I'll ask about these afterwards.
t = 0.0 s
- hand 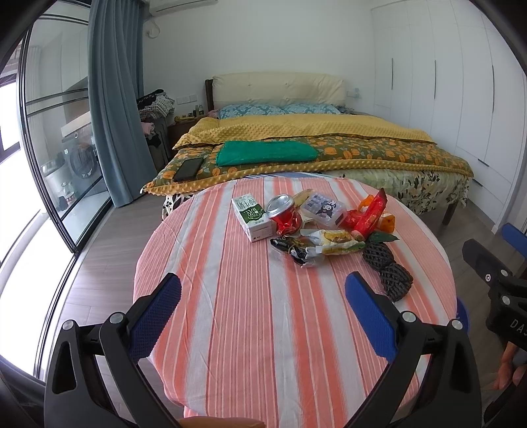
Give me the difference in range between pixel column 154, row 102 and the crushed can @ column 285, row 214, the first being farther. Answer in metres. 1.31 m
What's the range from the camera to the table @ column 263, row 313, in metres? 0.27 m
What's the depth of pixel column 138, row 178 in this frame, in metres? 1.49 m
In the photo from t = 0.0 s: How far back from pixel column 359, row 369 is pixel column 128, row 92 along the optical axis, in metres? 1.02 m
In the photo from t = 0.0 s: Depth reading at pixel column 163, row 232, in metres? 0.42 m
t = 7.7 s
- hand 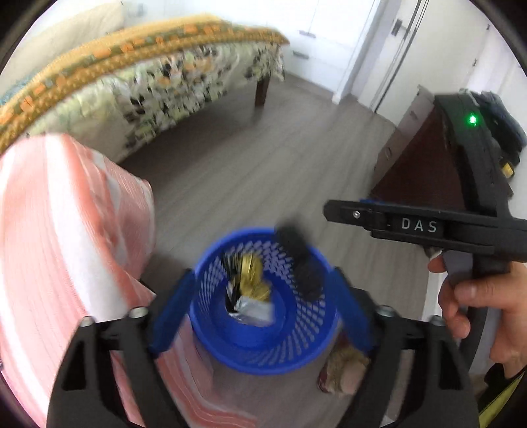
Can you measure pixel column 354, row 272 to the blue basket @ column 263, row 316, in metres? 0.38 m
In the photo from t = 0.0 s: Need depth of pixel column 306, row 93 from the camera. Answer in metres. 2.07 m
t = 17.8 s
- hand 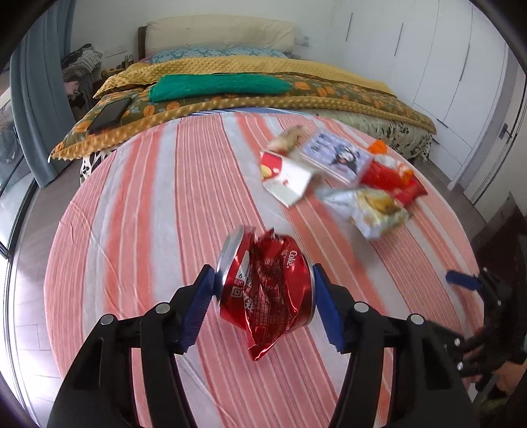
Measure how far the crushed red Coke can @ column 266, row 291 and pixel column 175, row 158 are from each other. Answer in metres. 0.24 m
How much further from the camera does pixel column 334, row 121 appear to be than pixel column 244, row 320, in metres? 0.33 m
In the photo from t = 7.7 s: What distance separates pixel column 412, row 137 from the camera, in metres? 0.50 m
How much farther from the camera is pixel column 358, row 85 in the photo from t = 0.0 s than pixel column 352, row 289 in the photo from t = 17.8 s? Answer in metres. 2.00 m
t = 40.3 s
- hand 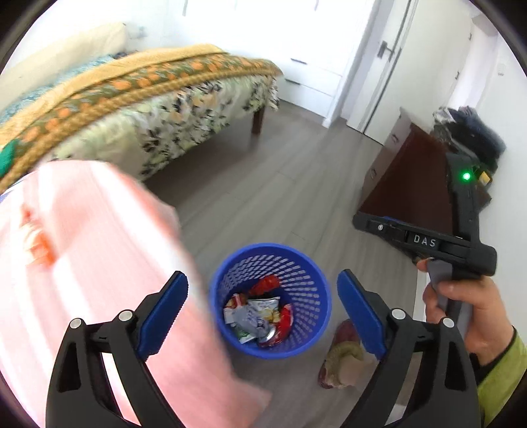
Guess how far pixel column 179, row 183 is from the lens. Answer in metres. 0.87 m
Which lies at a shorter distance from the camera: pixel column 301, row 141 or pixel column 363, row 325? Pixel column 363, row 325
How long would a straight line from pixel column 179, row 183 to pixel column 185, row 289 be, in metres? 0.86 m
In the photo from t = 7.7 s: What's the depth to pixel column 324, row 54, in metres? 1.13 m
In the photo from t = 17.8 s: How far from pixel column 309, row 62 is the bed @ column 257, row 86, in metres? 0.79 m
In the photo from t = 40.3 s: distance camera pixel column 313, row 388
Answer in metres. 0.45 m
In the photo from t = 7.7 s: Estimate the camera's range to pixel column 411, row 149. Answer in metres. 0.52 m
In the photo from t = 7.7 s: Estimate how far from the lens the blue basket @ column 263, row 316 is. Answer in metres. 0.46 m
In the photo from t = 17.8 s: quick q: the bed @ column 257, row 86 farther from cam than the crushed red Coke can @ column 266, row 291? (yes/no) Yes
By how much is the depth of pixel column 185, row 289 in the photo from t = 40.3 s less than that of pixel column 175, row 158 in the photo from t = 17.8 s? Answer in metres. 0.15 m
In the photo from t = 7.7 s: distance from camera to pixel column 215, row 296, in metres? 0.48 m
